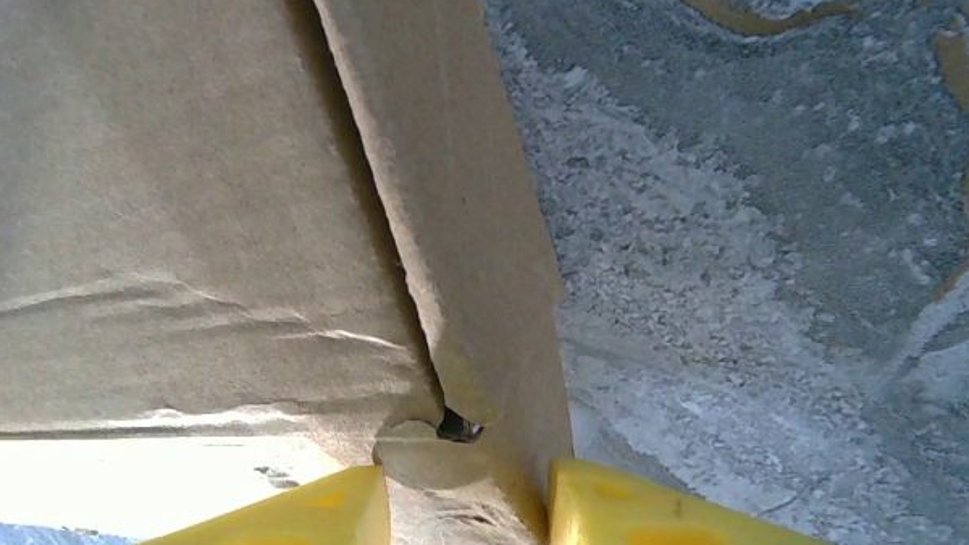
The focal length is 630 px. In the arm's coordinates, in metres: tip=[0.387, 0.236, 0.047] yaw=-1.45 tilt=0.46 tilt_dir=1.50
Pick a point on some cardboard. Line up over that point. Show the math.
Cardboard: at (360, 235)
Where the gripper would land: (482, 472)
Gap right in the image ≈ -0.019 m
Gap up in the image ≈ 0.036 m
Image right, in the arm's axes = (cos(yaw), sin(yaw)) = (cos(-1.45), sin(-1.45)) = (0.121, -0.993)
Image up, in the arm's axes = (-sin(yaw), cos(yaw)) = (0.993, 0.121)
Move = gap right * image right + gap up * image up = -0.019 * (0.121, -0.993) + 0.036 * (0.993, 0.121) = (0.033, 0.023) m
New position = tip + move = (0.387, 0.236) + (0.033, 0.023) = (0.420, 0.259) m
Distance to move = sqrt(0.033^2 + 0.023^2) = 0.040 m
Lined up before the move (within 0.02 m)? 0.040 >= 0.02, so no
